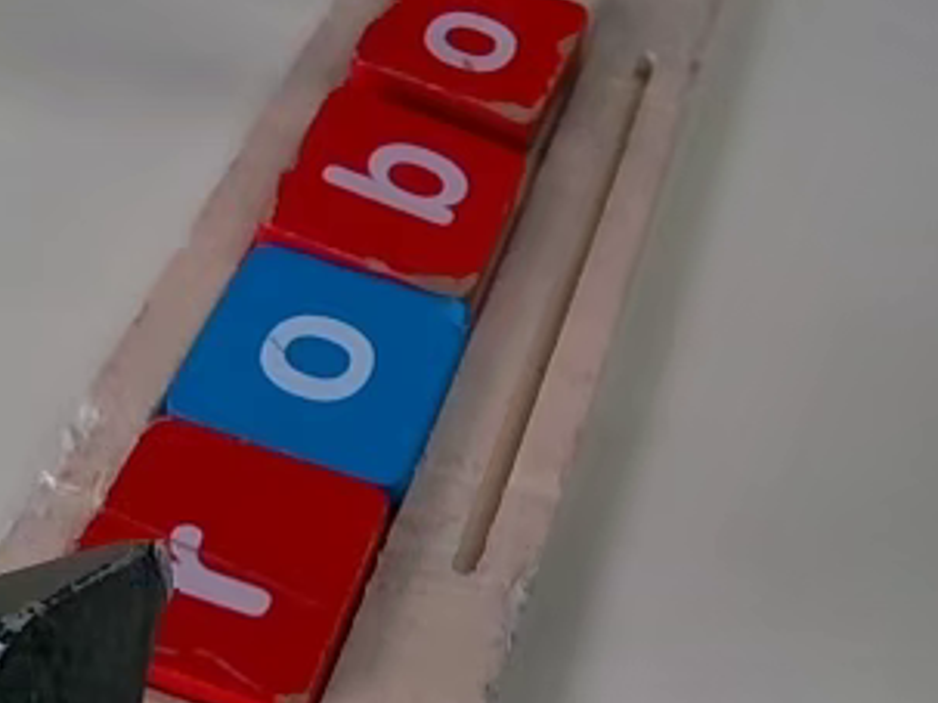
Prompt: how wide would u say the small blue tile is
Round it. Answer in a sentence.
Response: The estimated width of the small blue tile is 0.03 m.

